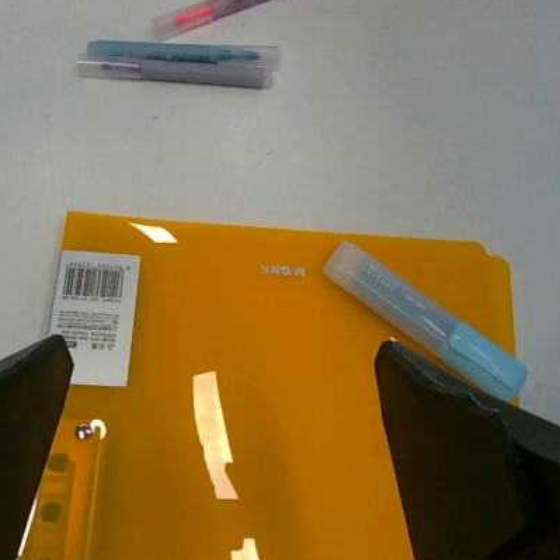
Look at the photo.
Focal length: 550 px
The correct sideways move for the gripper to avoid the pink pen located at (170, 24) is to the right.
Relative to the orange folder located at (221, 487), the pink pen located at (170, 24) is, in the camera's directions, 1 inch left, 10 inches up and 3 inches forward.
